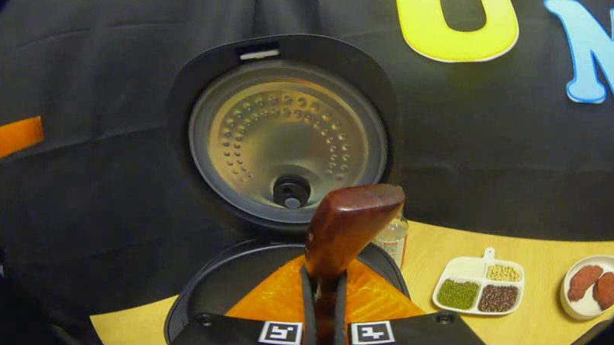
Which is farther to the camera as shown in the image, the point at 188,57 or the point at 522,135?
the point at 188,57

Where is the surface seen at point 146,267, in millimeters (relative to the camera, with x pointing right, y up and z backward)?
(-542, -377, -631)

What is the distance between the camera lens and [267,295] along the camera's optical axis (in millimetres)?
100

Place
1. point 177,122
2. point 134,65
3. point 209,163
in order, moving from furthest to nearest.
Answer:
point 134,65 > point 209,163 > point 177,122

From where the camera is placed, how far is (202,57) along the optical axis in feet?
0.494

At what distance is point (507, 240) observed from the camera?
0.402m

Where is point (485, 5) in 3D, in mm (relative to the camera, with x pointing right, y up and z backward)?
(407, 423, -313)

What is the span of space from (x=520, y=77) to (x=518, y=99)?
0.058m

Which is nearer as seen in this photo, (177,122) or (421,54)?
(177,122)

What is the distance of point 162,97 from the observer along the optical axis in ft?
2.082

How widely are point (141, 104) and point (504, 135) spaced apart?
3.210 ft

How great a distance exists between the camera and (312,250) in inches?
4.17

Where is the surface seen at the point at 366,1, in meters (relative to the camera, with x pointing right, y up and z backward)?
(0.160, 0.536, -0.509)

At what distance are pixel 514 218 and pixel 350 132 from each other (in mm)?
559

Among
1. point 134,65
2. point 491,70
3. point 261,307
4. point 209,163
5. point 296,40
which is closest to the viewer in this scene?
point 261,307

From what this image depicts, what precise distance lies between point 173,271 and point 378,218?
868 millimetres

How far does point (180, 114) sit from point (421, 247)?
0.514 meters

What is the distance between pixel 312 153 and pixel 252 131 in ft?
0.193

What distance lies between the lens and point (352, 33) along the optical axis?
567 mm

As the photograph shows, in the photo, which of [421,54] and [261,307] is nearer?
[261,307]

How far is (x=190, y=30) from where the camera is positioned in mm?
637

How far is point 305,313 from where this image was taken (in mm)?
86

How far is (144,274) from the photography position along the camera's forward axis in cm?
62.5
